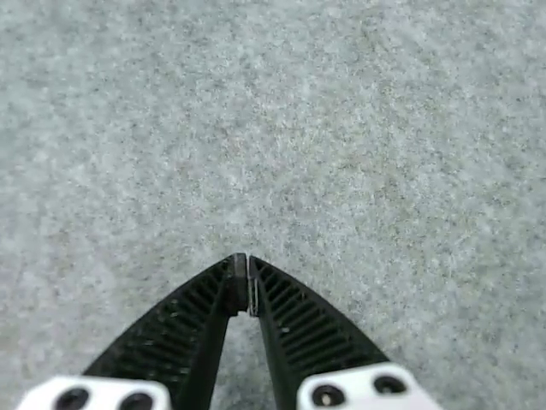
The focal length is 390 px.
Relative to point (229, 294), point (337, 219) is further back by twenty-three millimetres.
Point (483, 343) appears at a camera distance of one hundred thirty-six millimetres.
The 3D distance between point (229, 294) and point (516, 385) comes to one hundred two millimetres.
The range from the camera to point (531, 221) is one hundred forty-seven millimetres.
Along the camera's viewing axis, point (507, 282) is one hundred forty-one millimetres out.
